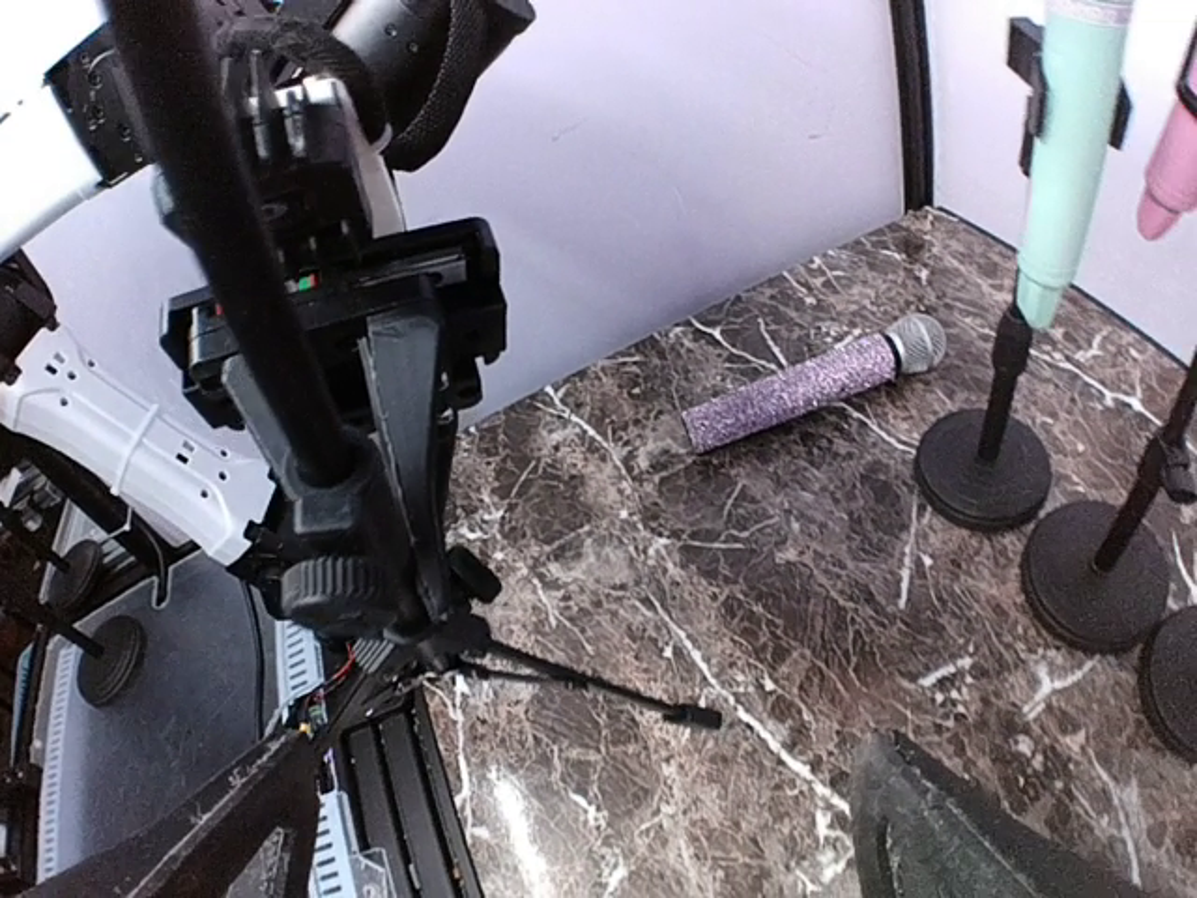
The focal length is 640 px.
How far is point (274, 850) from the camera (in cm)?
7.9
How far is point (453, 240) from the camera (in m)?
0.172
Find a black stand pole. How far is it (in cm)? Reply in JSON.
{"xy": [982, 466], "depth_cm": 40.3}
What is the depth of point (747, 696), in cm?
37.1
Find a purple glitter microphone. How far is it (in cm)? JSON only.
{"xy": [911, 347], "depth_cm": 47.0}
